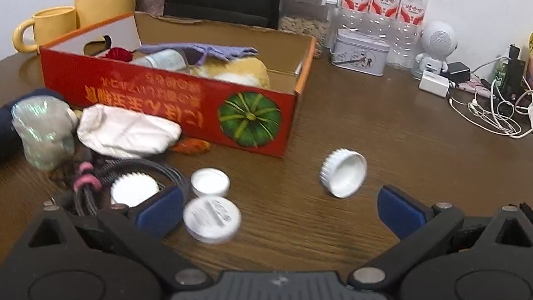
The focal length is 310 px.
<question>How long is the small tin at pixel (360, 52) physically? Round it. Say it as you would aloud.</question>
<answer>Ten centimetres</answer>
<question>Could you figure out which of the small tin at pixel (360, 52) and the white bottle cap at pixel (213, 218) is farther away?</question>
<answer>The small tin</answer>
